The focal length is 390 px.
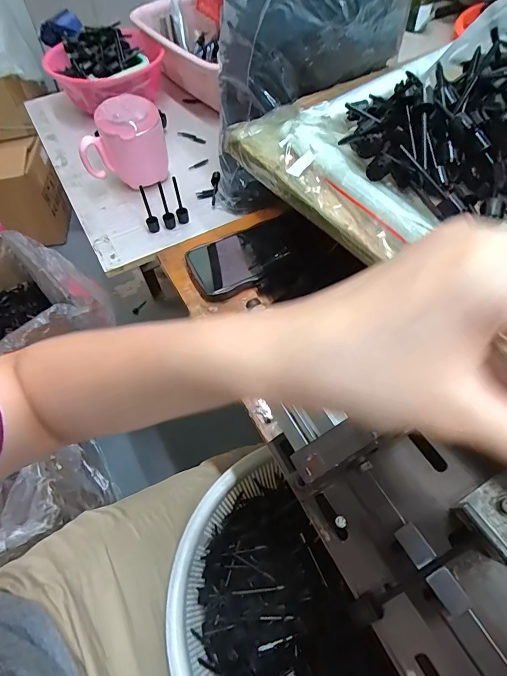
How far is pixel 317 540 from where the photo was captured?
0.456 meters

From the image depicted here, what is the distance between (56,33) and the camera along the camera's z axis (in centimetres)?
68.1

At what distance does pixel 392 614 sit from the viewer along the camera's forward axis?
24.6 cm

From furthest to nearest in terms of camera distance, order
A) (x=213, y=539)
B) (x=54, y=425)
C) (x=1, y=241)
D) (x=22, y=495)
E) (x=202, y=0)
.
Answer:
(x=1, y=241) > (x=202, y=0) > (x=22, y=495) > (x=213, y=539) > (x=54, y=425)

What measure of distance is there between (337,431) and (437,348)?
5.21 inches

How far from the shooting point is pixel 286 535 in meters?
0.478

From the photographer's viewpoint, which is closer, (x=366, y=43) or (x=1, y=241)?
(x=366, y=43)

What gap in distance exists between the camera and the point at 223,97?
0.448 metres

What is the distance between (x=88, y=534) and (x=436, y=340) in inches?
18.17

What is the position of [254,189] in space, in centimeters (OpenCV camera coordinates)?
(0.1, -18.1, 46.9)

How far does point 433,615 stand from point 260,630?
24.1 centimetres

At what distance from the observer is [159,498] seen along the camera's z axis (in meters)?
0.515

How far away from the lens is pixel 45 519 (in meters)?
0.554

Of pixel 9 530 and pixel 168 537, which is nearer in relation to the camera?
pixel 168 537

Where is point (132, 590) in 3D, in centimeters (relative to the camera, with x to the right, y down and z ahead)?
(-12.9, 27.0, 41.4)

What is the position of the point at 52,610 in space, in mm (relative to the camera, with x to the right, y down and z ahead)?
(-190, 257, 365)

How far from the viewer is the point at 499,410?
0.406ft

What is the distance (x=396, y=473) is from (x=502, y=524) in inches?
2.65

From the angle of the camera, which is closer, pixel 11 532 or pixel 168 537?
pixel 168 537

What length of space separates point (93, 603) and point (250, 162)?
0.440 meters

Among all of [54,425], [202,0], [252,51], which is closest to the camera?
[54,425]

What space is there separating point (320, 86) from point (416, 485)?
1.264ft

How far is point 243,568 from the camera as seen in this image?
1.512ft
